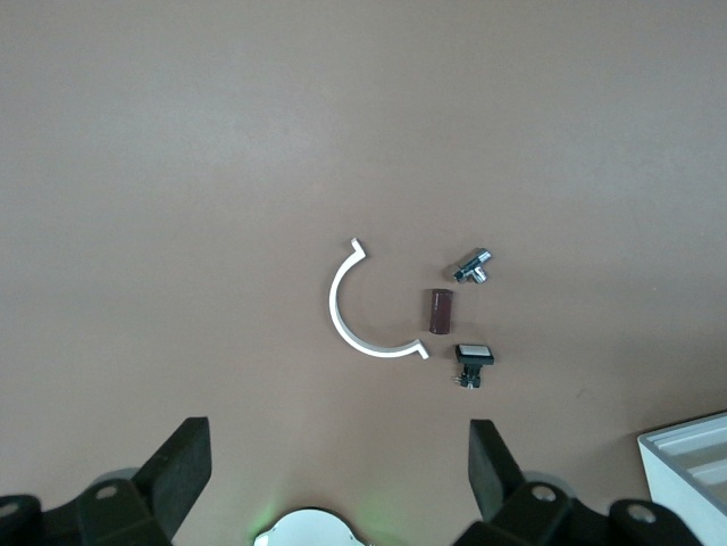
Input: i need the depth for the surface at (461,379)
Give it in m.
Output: It's about 0.650m away.
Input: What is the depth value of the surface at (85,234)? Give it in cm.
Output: Looks like 63.7cm.
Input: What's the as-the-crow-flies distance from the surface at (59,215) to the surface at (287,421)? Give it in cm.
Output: Roughly 45.3cm.
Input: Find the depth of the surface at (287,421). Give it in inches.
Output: It's roughly 26.9in from the lens.
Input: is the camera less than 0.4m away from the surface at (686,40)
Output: Nope.
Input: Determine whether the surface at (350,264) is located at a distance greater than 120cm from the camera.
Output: Nope.
